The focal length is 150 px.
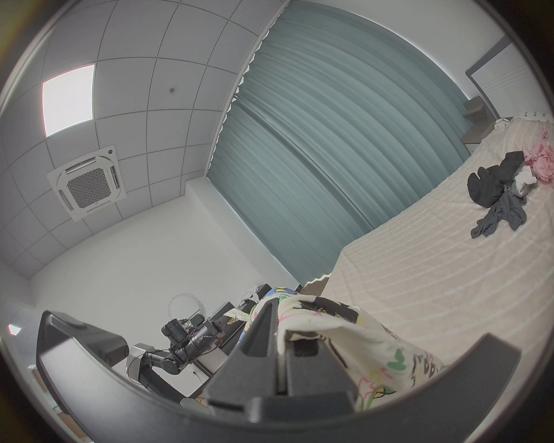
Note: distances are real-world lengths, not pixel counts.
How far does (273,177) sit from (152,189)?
208.2 cm

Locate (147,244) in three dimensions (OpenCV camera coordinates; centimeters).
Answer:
(-214.1, 38.3, 197.8)

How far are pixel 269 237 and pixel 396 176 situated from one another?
2.02 metres

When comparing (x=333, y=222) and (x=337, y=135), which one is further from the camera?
(x=333, y=222)

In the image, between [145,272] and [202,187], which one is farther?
[202,187]

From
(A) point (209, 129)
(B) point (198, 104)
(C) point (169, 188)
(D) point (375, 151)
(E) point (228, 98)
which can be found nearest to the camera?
(D) point (375, 151)

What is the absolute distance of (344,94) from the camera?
110.4cm

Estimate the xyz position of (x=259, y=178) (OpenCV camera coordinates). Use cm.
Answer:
(-25.8, -64.0, 215.7)

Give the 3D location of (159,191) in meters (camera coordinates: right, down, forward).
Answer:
(-2.096, -0.540, 2.215)

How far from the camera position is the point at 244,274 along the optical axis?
2528mm

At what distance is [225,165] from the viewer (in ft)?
8.11

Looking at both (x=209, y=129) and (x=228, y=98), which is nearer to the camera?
(x=228, y=98)

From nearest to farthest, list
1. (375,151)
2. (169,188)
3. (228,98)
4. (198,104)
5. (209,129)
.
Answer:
(375,151) → (198,104) → (228,98) → (209,129) → (169,188)

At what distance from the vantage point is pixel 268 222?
95.26 inches

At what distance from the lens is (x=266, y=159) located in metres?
1.95

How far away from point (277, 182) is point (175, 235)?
6.490ft

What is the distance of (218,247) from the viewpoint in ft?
8.49

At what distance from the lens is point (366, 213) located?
4.908ft

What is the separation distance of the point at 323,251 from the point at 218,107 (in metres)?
2.65

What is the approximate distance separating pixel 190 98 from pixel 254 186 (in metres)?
1.54

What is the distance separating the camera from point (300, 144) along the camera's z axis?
62.92 inches

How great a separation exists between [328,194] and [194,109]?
2.10 metres

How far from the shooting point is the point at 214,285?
2.21 metres
